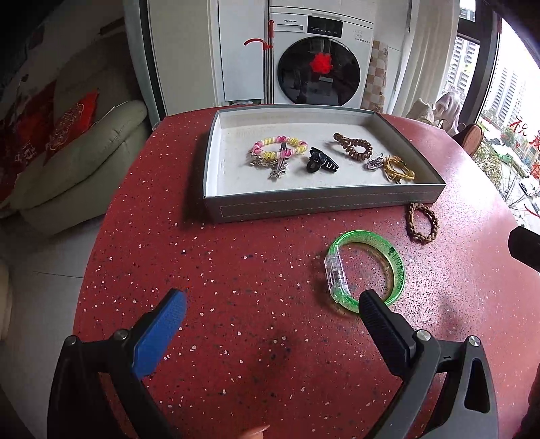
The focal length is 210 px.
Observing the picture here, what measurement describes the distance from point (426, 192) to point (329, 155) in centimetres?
13.8

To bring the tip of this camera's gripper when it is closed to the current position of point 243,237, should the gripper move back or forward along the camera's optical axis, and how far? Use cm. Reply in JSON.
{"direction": "forward", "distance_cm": 6.0}

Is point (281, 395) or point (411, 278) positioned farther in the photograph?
point (411, 278)

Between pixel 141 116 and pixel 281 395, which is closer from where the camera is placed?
pixel 281 395

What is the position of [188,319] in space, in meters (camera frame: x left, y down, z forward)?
(0.067, 0.070, 0.146)

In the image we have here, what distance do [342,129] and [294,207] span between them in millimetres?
223

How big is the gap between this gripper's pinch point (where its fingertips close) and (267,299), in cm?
3.2

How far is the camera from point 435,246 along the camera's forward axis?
0.183m

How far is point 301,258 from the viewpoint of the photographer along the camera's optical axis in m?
0.178

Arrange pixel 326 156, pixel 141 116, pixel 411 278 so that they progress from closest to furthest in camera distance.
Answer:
pixel 411 278
pixel 326 156
pixel 141 116

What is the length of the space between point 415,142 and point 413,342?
428 millimetres

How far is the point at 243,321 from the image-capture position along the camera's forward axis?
0.146 m

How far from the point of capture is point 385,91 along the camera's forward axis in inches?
40.41

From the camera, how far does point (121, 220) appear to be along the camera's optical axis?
205 mm

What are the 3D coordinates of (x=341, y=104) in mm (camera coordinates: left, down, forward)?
(-431, -792, 1084)

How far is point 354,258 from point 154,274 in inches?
7.24

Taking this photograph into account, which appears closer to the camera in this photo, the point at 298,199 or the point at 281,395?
the point at 281,395

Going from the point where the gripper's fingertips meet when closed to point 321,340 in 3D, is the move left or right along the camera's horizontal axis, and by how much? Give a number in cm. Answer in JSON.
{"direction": "right", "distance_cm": 3.7}

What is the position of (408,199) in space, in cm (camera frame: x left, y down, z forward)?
(-16.1, -3.7, 20.7)

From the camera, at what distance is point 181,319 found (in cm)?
9.9

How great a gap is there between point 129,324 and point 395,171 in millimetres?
339

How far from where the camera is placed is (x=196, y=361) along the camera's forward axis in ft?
0.413

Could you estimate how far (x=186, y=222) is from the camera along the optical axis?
202 millimetres

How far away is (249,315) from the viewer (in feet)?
0.489

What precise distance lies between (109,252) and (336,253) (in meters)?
0.234

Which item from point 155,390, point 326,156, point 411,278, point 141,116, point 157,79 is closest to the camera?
point 155,390

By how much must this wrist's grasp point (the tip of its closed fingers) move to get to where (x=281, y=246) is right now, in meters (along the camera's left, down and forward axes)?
(-0.009, -0.021, 0.054)
